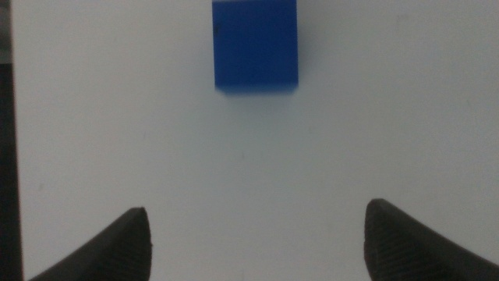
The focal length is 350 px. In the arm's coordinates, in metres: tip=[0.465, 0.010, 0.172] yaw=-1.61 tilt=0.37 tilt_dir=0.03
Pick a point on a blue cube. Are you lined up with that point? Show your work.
Blue cube: at (256, 45)
Spot straight below the gripper: (261, 183)
Gap right in the picture ≈ 0.000 m
Gap up in the picture ≈ 0.089 m
Picture right, in the arm's axes = (cos(yaw), sin(yaw)) = (cos(-1.61), sin(-1.61)) = (-0.039, -0.999)
Picture up, in the arm's axes = (-sin(yaw), cos(yaw)) = (0.999, -0.039)
Move = gap right × picture right + gap up × picture up = 0.000 × (-0.039, -0.999) + 0.089 × (0.999, -0.039) = (0.089, -0.003) m
Goal = tip + move = (0.465, 0.010) + (0.089, -0.003) = (0.554, 0.007) m
Length of the move = √(0.089² + (-0.003)²) = 0.089 m
Lined up (within 0.02 m)? 0.089 ≥ 0.02, so no
